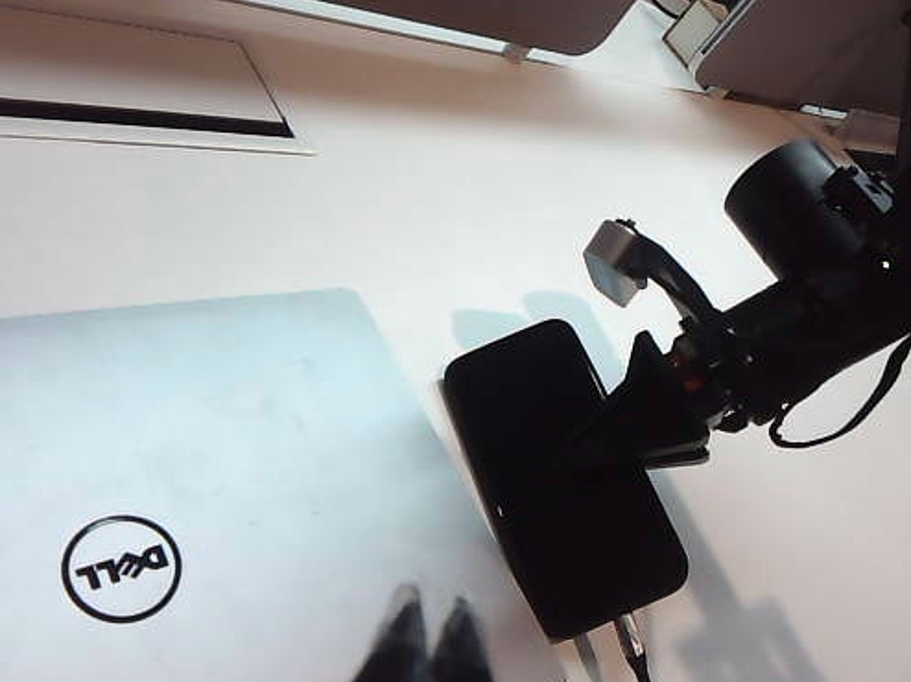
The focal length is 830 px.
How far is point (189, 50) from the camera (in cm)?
55.4
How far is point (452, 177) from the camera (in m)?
0.63
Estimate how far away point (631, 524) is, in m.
0.42
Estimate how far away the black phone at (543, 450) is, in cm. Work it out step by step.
Actual span: about 16.3 cm
Endpoints: (491, 344), (624, 613)
Span in the image = sqrt((624 - 491)^2 + (613 - 344)^2) = 300 px
Depth = focal length * actual span / span in the image = 830 * 16.3 / 300 = 45.1 cm
